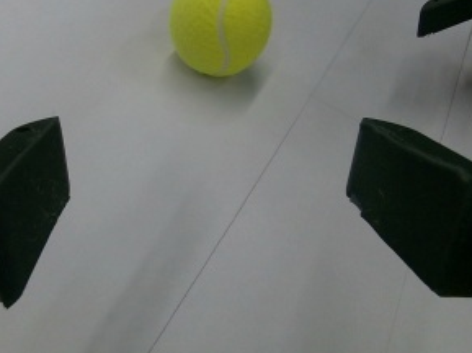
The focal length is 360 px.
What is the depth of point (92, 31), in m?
0.26
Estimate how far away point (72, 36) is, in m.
0.25
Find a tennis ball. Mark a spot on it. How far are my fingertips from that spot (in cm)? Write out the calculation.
Where the fingertips would meet: pixel (201, 153), depth ≈ 10.8 cm
Tennis ball: pixel (221, 17), depth ≈ 20.2 cm
Ahead = object depth - fingertip depth = 20.2 - 10.8 = 9.4 cm
Right of the fingertips ≈ 1.5 cm
Down from the fingertips ≈ -8.2 cm
Total distance = sqrt(ahead^2 + right^2 + down^2) = sqrt(9.4^2 + 1.5^2 + (-8.2)^2) = 12.6 cm
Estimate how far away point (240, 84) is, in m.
0.25
